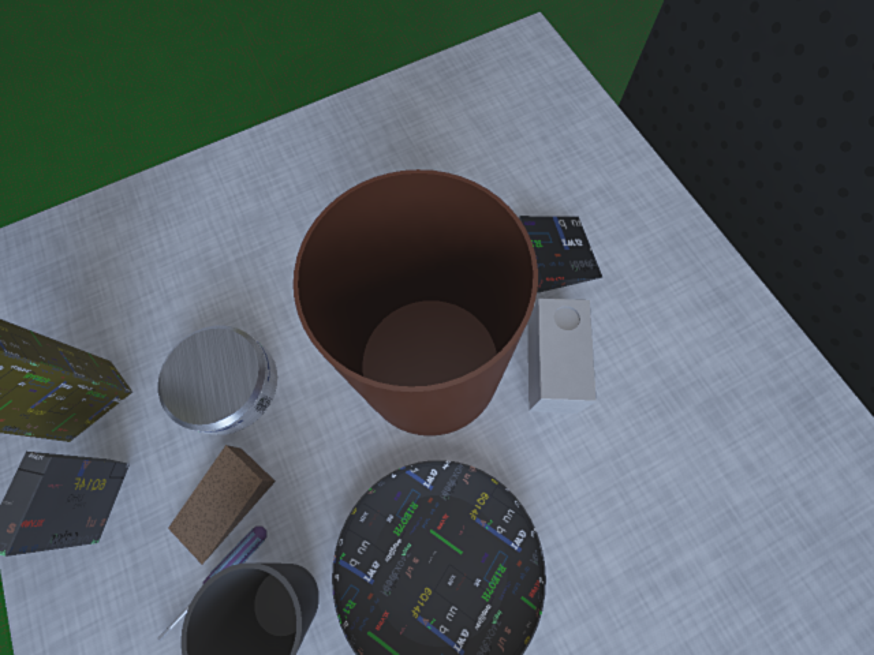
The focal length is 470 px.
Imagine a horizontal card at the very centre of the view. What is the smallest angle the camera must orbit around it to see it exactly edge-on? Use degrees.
71
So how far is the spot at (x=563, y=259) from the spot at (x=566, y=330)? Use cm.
9.0
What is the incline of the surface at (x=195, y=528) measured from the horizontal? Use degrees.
20
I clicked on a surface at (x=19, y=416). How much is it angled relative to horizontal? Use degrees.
90
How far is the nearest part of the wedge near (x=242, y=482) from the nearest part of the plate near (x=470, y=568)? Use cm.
6.7
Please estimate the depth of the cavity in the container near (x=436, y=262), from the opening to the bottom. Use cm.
17.3
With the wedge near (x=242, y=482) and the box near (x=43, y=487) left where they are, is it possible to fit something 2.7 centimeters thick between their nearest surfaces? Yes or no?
Yes
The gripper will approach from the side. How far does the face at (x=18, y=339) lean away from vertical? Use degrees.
0
